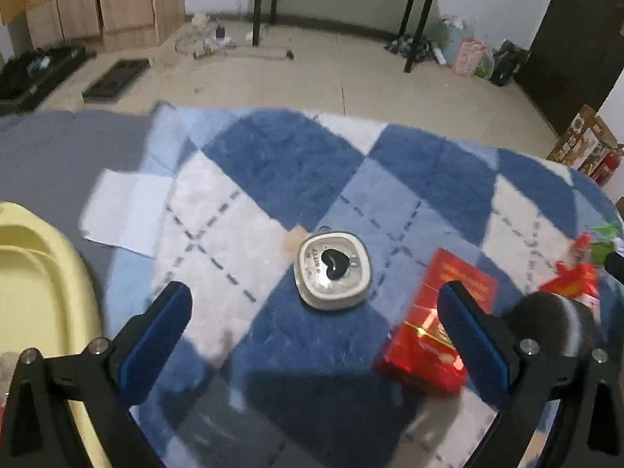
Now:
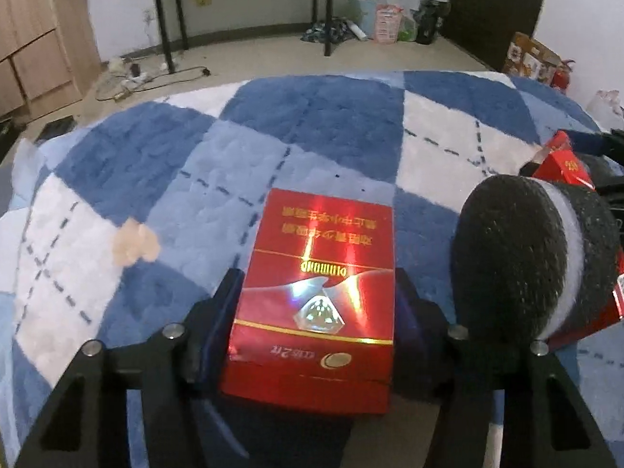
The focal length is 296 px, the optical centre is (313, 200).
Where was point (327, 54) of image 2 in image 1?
[407, 70]
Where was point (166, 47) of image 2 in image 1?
[256, 19]
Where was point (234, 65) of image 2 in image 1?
[317, 55]
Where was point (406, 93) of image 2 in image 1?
[498, 176]
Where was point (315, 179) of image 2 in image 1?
[435, 232]
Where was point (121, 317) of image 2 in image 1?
[286, 301]
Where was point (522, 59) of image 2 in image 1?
[583, 132]
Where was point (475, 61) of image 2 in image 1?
[541, 119]
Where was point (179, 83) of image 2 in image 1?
[263, 60]
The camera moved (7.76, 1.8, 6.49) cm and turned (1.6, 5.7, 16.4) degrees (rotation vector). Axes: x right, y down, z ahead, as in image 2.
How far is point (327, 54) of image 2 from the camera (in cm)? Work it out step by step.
Match in image 1: (407, 70)
Lens distortion: too large to triangulate
Depth ≈ 145.4 cm
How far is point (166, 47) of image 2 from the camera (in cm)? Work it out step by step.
Match in image 1: (256, 19)
Lens distortion: too large to triangulate
Depth ≈ 120.6 cm
